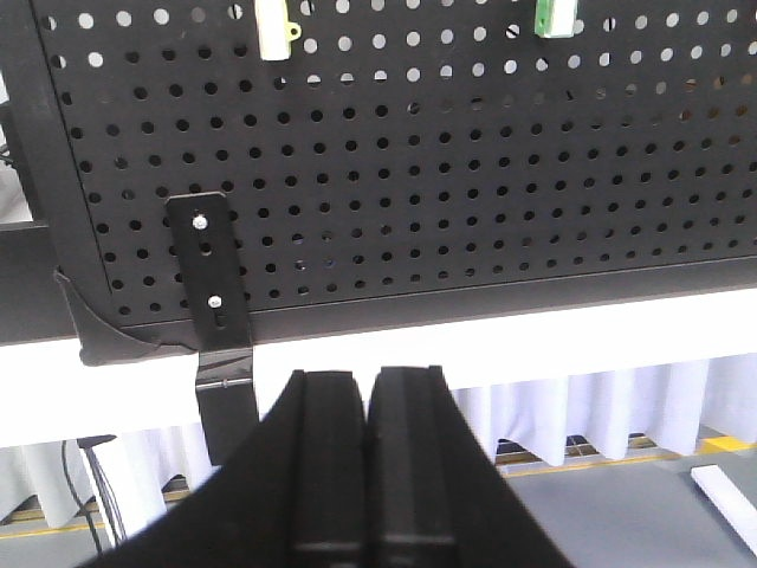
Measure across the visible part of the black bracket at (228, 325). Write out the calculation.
Actual size ≈ 3.0 cm
Edges: (195, 331), (249, 322)
Size in pixels = √((249 - 195)² + (331 - 322)²) = 55 px
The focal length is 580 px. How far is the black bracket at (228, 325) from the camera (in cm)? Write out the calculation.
Distance from the camera = focal length · actual size / size in pixels = 580 · 3.0 / 55 = 31.6 cm
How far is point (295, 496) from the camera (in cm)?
7.6
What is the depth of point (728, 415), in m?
1.381
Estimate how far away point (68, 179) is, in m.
0.281
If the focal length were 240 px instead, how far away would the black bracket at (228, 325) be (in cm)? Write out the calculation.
Distance from the camera = focal length · actual size / size in pixels = 240 · 3.0 / 55 = 13.1 cm
